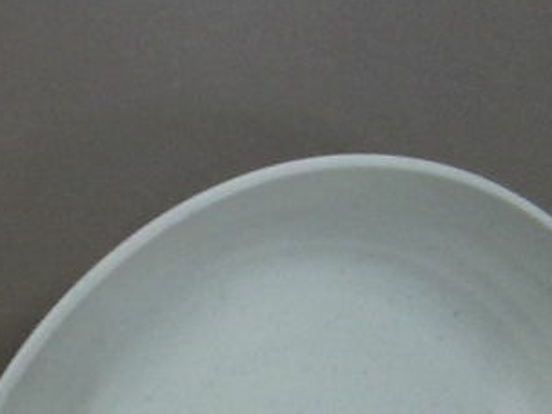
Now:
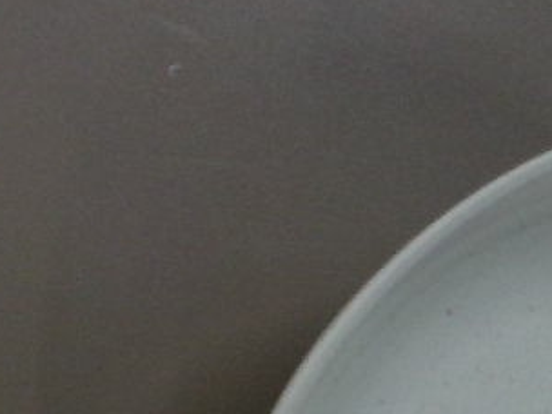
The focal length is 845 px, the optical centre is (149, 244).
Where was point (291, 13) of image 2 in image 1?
[114, 57]
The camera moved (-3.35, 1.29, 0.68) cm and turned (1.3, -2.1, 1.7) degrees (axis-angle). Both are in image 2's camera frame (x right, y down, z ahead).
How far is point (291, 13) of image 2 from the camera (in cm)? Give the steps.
In image 1: (114, 57)
Lens distortion: small
Corrected for the turn = (114, 57) rotated by (-1.3, 2.1, -1.7) degrees = (140, 78)
Parallax in x = 140 − 291 = -151 px
Pixels from centre = 140 − 149 = -9 px
Depth = (focal length × move right − pixels from centre × move ahead) ÷ parallax = (845 × (-3.35) − (-9) × 0.68) ÷ (-151) = (-2830.75 − (-6.12)) ÷ (-151) = -2824.63 ÷ (-151) = 18.7 cm
